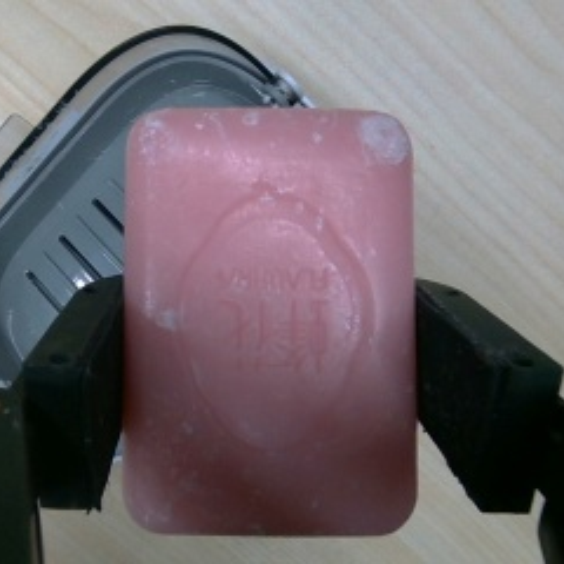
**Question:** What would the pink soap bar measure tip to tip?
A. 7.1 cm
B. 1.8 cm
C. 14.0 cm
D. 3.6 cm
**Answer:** A

